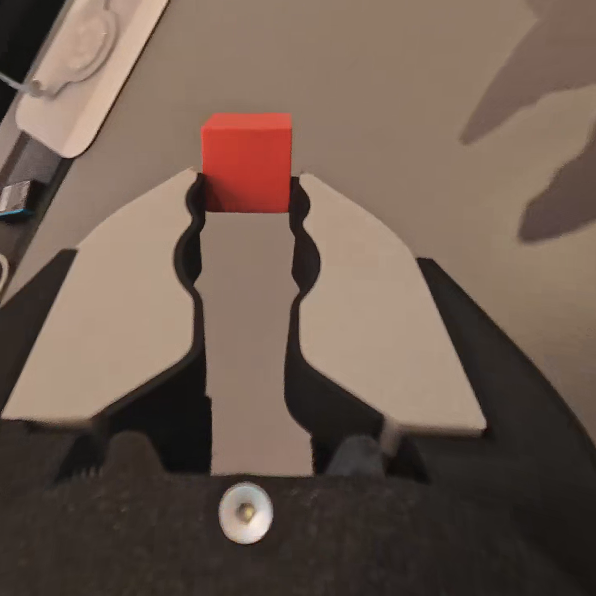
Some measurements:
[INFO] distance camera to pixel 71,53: 41.5 centimeters
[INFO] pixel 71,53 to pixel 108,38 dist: 5.9 centimeters
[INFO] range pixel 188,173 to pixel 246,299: 18.2 centimeters
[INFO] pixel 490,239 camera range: 23.5 centimeters
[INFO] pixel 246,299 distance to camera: 29.4 centimeters
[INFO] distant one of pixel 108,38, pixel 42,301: pixel 108,38
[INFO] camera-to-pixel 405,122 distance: 26.0 centimeters
